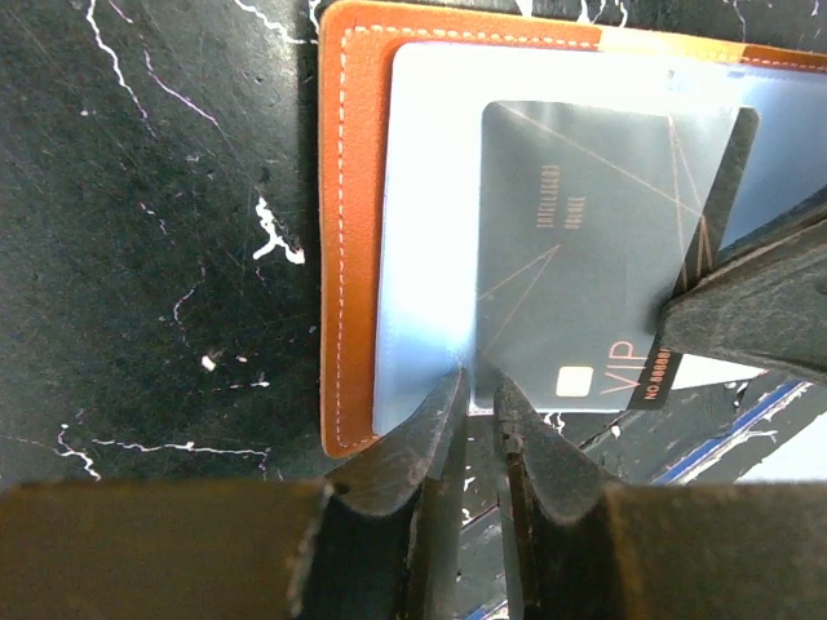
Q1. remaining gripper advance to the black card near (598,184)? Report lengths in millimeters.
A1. 19

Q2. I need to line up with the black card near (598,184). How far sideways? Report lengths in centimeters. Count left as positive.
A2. -2.8

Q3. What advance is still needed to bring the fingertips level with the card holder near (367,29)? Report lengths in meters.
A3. 0.016

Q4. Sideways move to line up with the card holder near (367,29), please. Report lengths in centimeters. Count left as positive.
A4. 1.8

